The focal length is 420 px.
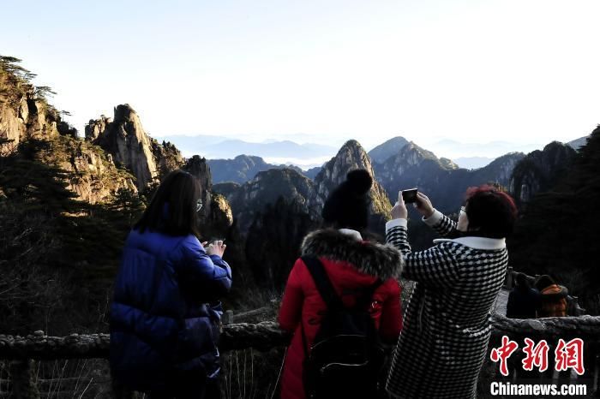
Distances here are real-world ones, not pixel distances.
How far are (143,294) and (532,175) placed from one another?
7775 cm

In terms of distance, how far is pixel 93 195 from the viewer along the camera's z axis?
40844 millimetres

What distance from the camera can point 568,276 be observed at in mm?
21125

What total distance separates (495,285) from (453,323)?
313 millimetres

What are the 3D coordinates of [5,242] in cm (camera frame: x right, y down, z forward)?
(-1193, 175, 1706)

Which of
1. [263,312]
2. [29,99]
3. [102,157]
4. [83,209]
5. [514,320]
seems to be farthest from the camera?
[102,157]

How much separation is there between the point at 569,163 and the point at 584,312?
4579 cm

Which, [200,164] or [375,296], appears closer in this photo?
[375,296]

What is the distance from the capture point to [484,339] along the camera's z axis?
2469mm

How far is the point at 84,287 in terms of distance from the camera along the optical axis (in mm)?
21781

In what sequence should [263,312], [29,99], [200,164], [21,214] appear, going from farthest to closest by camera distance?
[200,164] > [29,99] > [21,214] > [263,312]

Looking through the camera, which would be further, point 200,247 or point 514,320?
point 514,320

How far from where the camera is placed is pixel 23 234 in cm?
1664

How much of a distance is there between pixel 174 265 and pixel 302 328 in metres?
0.74

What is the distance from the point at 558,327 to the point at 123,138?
60286 mm

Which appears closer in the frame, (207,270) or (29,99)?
(207,270)

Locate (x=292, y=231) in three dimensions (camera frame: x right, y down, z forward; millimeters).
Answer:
(-1003, 4423, 57969)

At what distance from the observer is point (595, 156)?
29.1 meters

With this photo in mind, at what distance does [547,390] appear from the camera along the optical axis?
3439mm

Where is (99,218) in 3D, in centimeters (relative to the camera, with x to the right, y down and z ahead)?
(-1298, 125, 2731)

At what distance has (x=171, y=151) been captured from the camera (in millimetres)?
70562

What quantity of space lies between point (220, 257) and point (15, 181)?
2755cm

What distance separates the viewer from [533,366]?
3.35 meters
